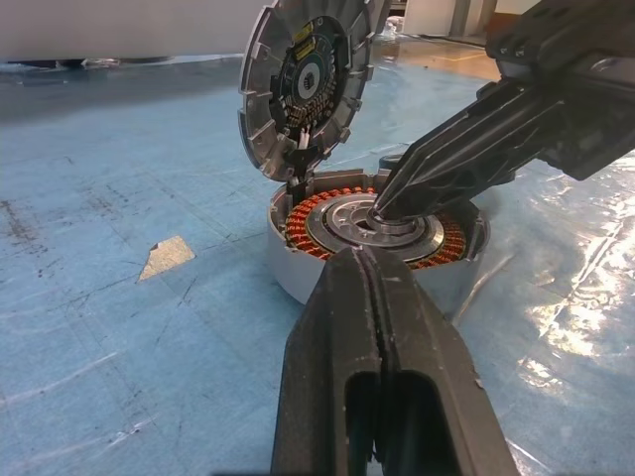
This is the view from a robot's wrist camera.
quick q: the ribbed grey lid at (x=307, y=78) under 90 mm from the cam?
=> nope
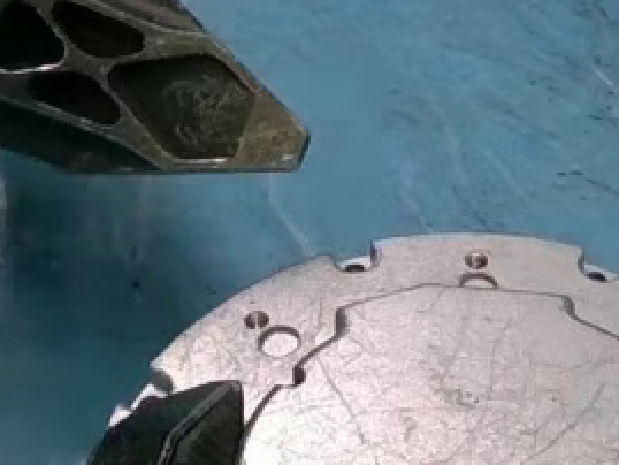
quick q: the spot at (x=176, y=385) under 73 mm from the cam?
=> nope
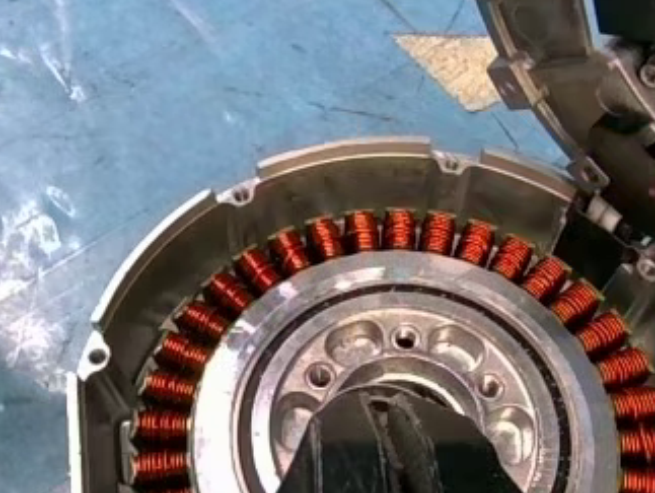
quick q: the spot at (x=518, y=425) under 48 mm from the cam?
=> nope
